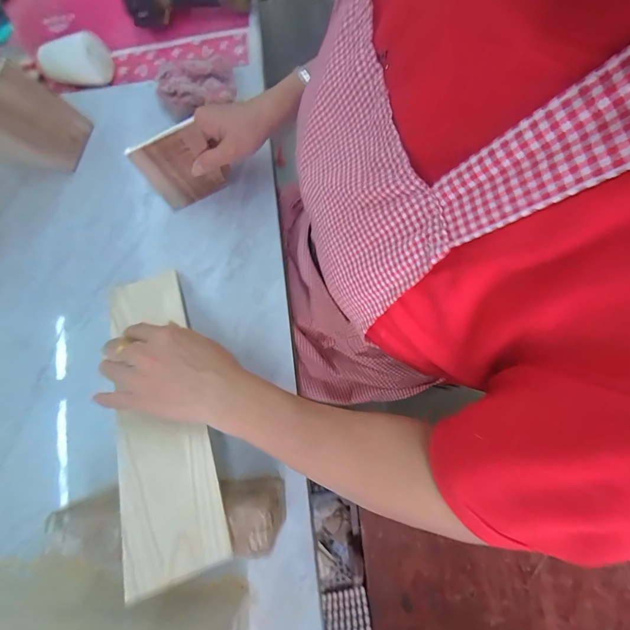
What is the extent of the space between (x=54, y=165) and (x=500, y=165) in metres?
0.64

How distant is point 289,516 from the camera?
38.7cm

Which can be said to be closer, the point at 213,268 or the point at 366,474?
the point at 366,474

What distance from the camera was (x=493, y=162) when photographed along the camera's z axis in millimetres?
136

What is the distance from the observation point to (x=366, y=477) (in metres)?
0.26

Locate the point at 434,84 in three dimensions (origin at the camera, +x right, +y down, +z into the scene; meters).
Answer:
(0.055, -0.107, 0.154)

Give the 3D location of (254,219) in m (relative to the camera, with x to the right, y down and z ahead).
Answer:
(-0.087, -0.137, 0.473)

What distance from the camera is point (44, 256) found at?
46.6 centimetres

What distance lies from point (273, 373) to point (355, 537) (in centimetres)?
80.5

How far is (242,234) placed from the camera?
0.47 meters

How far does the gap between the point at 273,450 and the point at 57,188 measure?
51.4 centimetres

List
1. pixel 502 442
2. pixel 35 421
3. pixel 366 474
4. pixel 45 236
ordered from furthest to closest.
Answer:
pixel 45 236 → pixel 35 421 → pixel 366 474 → pixel 502 442

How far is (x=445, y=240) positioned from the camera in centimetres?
15.8

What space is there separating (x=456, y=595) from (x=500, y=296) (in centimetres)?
64.6

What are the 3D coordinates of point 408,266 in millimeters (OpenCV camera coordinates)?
(52, -27, 184)

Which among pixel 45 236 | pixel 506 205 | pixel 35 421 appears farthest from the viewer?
pixel 45 236

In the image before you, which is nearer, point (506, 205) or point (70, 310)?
point (506, 205)

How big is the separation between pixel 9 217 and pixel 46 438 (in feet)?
1.08

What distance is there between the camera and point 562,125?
0.12 meters

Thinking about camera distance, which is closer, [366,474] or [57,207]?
[366,474]

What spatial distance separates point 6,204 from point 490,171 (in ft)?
2.17

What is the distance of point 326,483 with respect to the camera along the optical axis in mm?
264

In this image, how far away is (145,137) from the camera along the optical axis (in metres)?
0.51
